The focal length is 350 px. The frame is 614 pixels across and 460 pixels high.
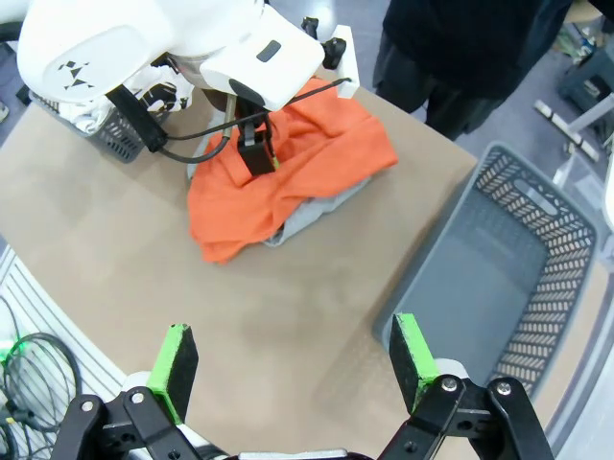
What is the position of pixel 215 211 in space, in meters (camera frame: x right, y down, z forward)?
(-0.120, -0.035, 0.448)

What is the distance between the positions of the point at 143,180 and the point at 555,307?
25.48 inches

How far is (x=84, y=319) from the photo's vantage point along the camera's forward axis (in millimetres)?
470

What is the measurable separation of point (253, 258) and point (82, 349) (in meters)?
0.449

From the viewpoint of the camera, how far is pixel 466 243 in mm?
491

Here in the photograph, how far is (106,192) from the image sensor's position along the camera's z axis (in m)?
0.510

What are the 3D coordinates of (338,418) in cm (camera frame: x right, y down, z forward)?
(4.3, 25.2, 44.5)

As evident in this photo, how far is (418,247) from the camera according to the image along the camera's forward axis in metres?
0.494

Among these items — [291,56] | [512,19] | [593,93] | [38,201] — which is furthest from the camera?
[593,93]

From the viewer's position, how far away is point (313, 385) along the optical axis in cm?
45.5

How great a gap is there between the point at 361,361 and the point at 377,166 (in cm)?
26.5

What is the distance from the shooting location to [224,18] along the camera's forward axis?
20.1cm

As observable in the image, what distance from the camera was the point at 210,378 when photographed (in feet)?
1.498

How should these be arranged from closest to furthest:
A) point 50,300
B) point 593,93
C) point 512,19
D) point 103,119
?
point 103,119 < point 512,19 < point 50,300 < point 593,93

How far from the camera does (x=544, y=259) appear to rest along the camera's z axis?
48.8 cm

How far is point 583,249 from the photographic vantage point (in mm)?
395

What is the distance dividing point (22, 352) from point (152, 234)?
1.656 feet

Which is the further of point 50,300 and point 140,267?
point 50,300

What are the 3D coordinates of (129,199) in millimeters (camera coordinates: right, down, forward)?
(-284, -61, 507)

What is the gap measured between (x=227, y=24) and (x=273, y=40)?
3.8cm

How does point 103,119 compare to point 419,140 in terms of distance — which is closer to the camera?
point 103,119

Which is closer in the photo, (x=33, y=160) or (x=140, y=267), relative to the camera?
(x=140, y=267)

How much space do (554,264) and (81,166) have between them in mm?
810
